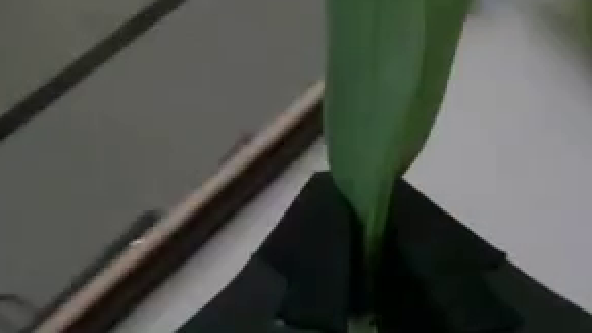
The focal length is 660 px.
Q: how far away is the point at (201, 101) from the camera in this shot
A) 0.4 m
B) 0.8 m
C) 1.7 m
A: C)
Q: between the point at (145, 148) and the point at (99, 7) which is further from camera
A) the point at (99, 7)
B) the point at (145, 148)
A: A)
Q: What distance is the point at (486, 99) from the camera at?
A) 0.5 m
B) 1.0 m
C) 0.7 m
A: A)
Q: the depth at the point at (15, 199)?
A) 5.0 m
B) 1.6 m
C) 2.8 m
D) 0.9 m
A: B)
